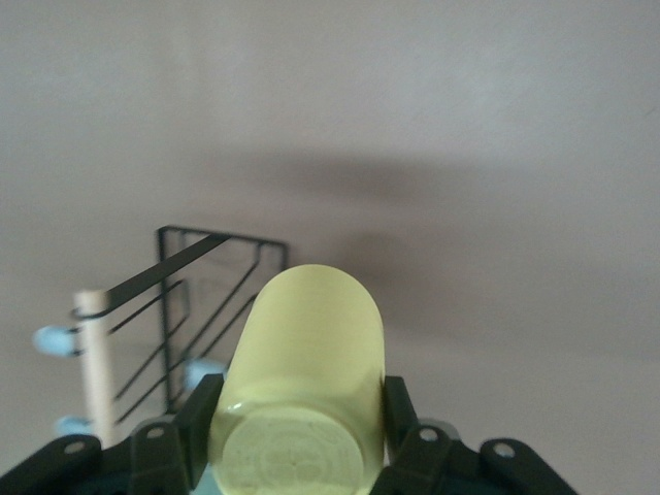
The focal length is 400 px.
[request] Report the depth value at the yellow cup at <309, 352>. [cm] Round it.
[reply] 13
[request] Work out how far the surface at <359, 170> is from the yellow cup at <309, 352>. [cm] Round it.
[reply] 24
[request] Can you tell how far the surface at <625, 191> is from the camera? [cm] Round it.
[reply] 31
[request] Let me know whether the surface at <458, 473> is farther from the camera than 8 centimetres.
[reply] Yes
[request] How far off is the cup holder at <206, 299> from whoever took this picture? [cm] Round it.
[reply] 41
